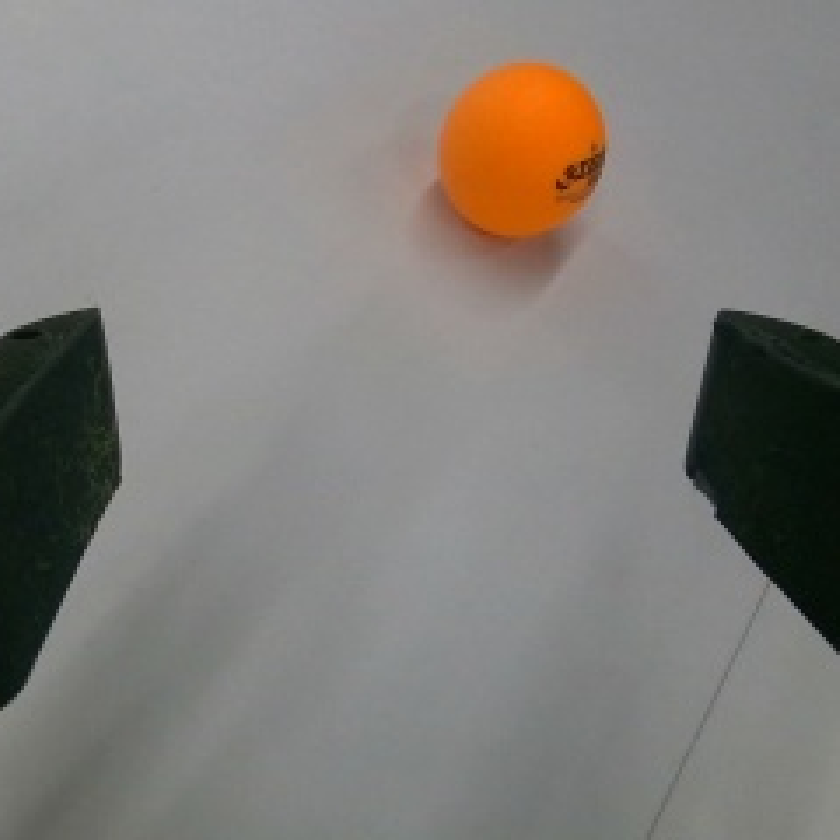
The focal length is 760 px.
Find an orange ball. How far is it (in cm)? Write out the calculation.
Location: (523, 138)
Edge pixels: (460, 211), (583, 88)
Size in pixels = sqrt((583 - 460)^2 + (211 - 88)^2) = 174 px
Actual size: about 3.8 cm
Distance = focal length * actual size / size in pixels = 760 * 3.8 / 174 = 16.6 cm
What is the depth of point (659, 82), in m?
0.245
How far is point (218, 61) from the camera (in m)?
0.206
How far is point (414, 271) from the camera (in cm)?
18.8
